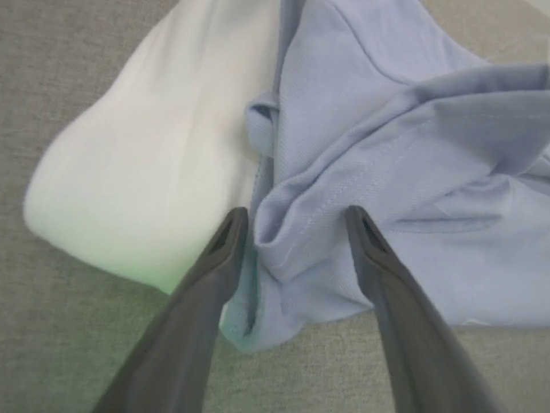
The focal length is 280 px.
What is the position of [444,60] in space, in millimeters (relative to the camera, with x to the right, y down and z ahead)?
(109, -94, 169)

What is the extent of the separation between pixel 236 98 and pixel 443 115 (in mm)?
91

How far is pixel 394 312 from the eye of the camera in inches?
2.77

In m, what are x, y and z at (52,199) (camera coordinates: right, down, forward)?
(-0.078, -0.002, 0.099)

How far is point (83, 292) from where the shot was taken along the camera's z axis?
0.100 metres

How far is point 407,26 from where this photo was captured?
0.161 m

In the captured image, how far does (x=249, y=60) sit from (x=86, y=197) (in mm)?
90

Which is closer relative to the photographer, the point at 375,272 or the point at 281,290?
the point at 375,272

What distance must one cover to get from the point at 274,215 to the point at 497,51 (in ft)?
0.878

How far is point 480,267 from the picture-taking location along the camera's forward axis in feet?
0.508

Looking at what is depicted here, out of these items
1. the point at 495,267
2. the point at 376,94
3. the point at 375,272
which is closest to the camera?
the point at 375,272

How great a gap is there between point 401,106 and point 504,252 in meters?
0.119

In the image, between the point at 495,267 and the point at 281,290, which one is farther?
the point at 495,267

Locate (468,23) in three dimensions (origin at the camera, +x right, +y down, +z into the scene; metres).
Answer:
(0.167, -0.159, 0.222)

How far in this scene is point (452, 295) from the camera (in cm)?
14.4

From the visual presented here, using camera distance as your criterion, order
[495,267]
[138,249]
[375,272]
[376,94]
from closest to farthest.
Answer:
1. [375,272]
2. [138,249]
3. [376,94]
4. [495,267]

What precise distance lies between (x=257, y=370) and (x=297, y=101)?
0.366ft

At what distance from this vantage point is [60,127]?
0.107 metres

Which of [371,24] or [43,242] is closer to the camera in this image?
[43,242]

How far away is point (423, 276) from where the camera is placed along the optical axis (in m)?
0.136

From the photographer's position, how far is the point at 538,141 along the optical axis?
4.61 inches

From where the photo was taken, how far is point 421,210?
5.08 inches

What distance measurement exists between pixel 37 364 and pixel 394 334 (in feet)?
0.367
